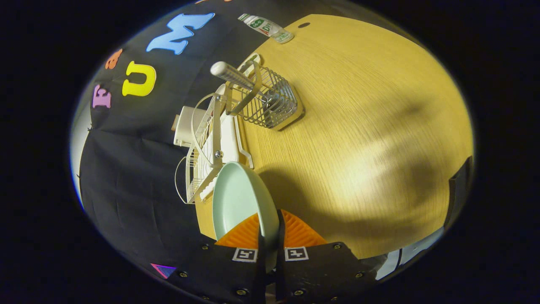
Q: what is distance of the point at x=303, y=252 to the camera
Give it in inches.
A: 2.5 inches
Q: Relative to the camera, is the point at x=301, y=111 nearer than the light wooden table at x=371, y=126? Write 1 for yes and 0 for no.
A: 0
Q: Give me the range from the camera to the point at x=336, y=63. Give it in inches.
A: 6.6 inches
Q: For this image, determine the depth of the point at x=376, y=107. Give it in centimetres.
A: 12.7 centimetres
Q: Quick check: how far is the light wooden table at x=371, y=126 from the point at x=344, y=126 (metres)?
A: 0.037 metres
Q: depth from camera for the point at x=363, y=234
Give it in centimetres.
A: 11.5 centimetres
